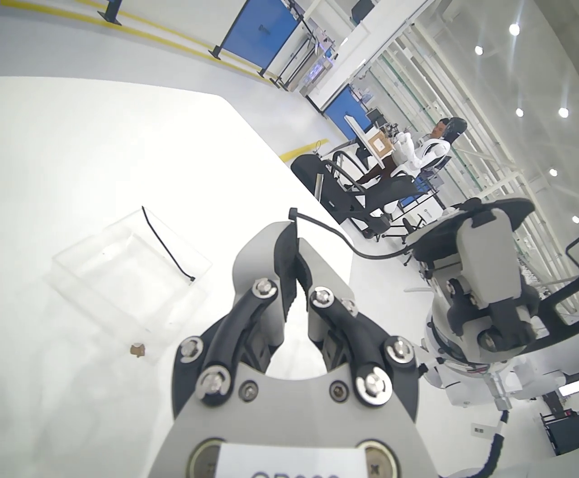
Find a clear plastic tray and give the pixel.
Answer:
[113,271]

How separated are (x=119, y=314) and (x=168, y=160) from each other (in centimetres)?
24.6

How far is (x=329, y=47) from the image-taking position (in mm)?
4106

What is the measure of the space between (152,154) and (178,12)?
109.16 inches

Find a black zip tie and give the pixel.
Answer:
(326, 228)

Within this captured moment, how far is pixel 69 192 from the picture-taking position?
0.693 ft

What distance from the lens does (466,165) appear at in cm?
477.4

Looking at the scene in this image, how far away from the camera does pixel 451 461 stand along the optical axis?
5.501ft

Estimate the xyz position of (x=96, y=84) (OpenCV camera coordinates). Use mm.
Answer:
(-310, -241, 309)

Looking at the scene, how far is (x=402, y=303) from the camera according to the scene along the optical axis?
9.127 ft

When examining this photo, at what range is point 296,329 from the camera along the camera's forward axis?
0.328 meters

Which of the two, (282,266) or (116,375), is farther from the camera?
(116,375)

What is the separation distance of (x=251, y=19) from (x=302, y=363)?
12.479 ft

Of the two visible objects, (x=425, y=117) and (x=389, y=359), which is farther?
(x=425, y=117)

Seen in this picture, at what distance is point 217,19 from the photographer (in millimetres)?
2260

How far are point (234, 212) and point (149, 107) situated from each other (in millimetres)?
244

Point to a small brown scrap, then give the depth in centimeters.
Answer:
(137, 350), 18.5 centimeters

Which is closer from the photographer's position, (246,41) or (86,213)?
(86,213)

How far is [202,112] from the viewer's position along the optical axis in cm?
48.8

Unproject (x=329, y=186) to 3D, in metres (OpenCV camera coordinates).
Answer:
(0.213, -0.325, 1.340)
